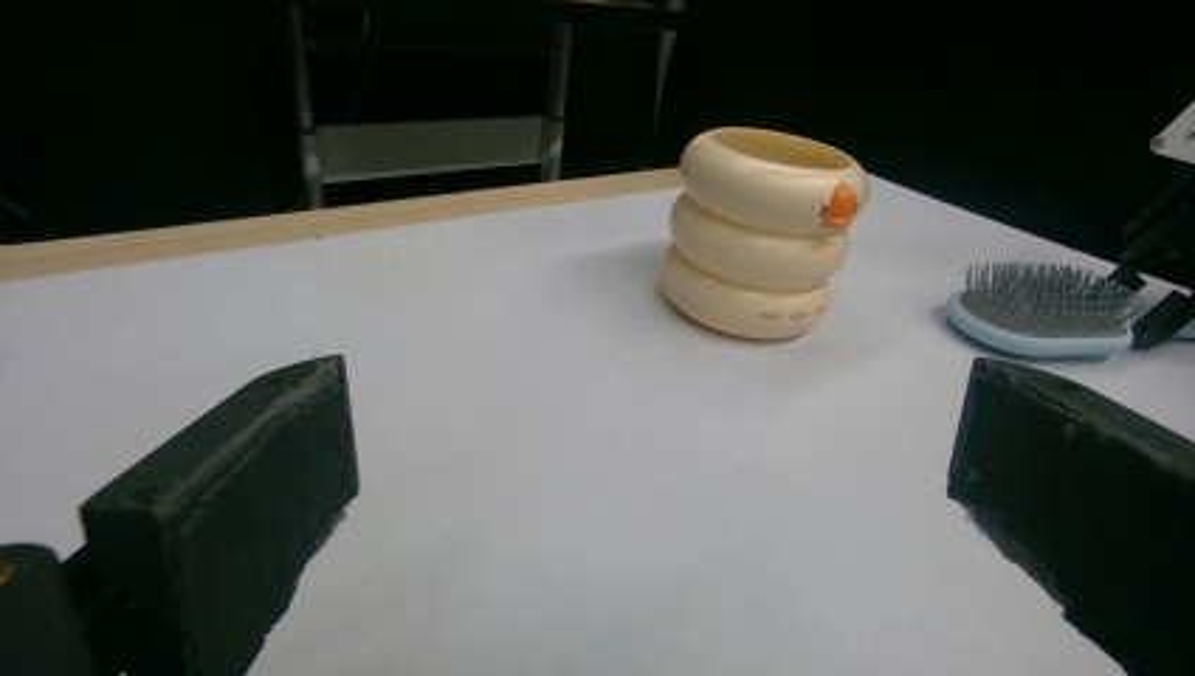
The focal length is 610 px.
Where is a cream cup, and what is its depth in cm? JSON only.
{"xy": [759, 235], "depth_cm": 31.6}
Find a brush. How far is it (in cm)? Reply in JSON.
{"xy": [1044, 305], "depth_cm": 39.0}
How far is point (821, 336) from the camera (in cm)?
36.9
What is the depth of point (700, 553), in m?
0.22
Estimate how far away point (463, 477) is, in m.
0.24
